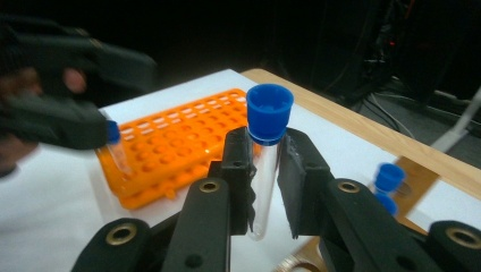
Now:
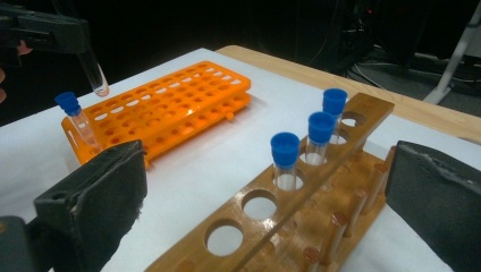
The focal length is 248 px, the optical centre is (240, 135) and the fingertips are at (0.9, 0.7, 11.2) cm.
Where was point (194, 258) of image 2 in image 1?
out of view
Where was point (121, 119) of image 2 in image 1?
[152, 144]
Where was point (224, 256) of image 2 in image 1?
out of view
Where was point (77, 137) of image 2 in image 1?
[108, 159]
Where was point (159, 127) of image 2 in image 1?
[190, 159]
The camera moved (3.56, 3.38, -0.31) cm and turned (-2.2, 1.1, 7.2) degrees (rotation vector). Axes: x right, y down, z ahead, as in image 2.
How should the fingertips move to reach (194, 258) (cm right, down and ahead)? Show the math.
Same point in image 1: out of view, so can't triangulate
Depth by eye ≈ 13.5 cm
Right of the camera = (x - centre x) · depth / focal length = (194 - 240) · 13.5 / 248 = -2.5 cm
Down from the camera = (y - centre y) · depth / focal length = (258 - 135) · 13.5 / 248 = 6.7 cm
From the fingertips = (right, down, depth) - fingertips = (-2.5, 6.7, 13.5) - (0.9, 0.7, 11.2) = (-3.4, 6.0, 2.3) cm
Between the fingers? no
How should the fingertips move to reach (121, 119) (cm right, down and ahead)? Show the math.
Same point in image 1: (152, 144)
Lens distortion: small
Without the rotation = (152, 144) rotated by (2.2, -1.1, -7.2) degrees = (148, 146)
Shift in x = 148 - 121 = 27 px
Pixels from centre = 148 - 240 = -92 px
Depth = (focal length · move right - pixels from centre · move ahead) / shift = (248 · 3.56 - (-92) · (-0.31)) / 27 = (882.88 - 28.52) / 27 = 854.36 / 27 = 31.6 cm
Right of the camera = (x - centre x) · depth / focal length = (121 - 240) · 31.6 / 248 = -15.2 cm
Down from the camera = (y - centre y) · depth / focal length = (119 - 135) · 31.6 / 248 = -2.0 cm
From the fingertips = (right, down, depth) - fingertips = (-15.2, -2.0, 31.6) - (0.9, 0.7, 11.2) = (-16.1, -2.7, 20.4) cm
Between the fingers? no
